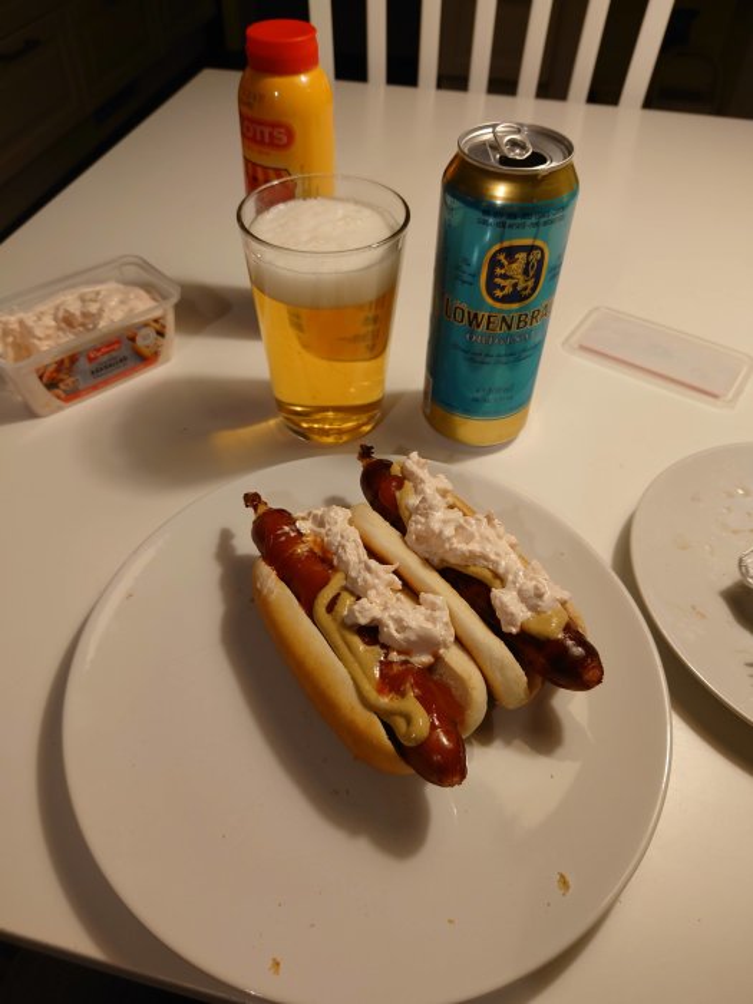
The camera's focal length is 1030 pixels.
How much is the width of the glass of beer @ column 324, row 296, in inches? 3.0 in
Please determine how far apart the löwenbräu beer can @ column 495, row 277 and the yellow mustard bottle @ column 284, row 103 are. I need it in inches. Approximately 6.9 in.
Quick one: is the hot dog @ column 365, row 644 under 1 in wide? No
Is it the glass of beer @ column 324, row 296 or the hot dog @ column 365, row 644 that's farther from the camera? The glass of beer is further.
